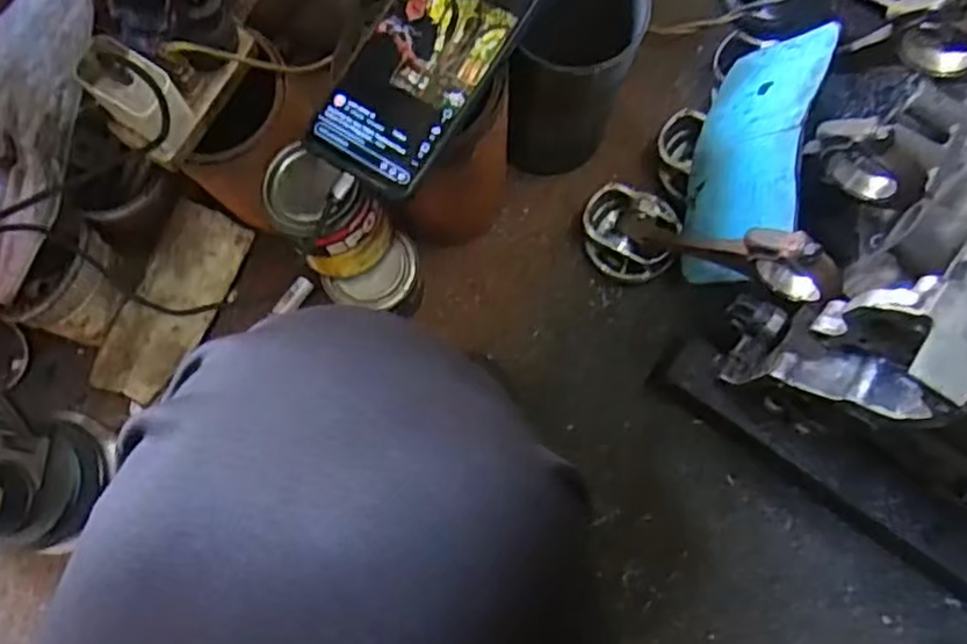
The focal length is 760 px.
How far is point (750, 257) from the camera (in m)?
0.50
